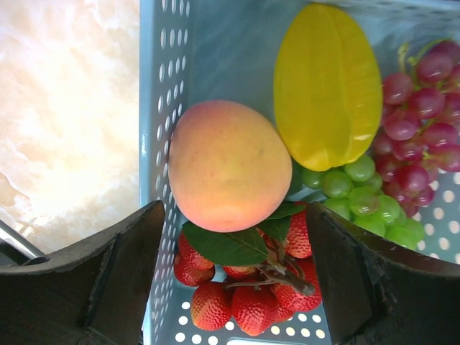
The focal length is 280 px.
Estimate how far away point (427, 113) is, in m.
0.164
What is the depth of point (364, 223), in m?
0.176
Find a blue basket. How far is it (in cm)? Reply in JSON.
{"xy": [208, 49], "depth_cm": 18.7}
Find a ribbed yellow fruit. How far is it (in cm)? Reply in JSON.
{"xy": [328, 82], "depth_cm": 15.4}
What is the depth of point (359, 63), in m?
0.154
